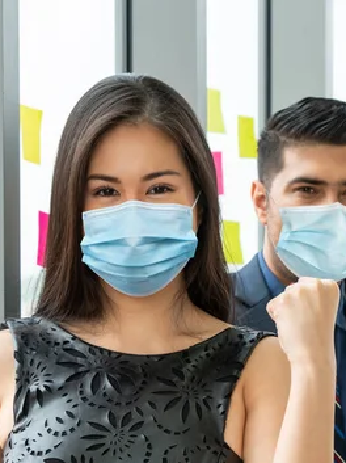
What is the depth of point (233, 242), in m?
3.439
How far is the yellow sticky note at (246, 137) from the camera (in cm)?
346.3
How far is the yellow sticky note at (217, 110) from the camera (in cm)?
335.4
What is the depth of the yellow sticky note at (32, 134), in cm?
268.4
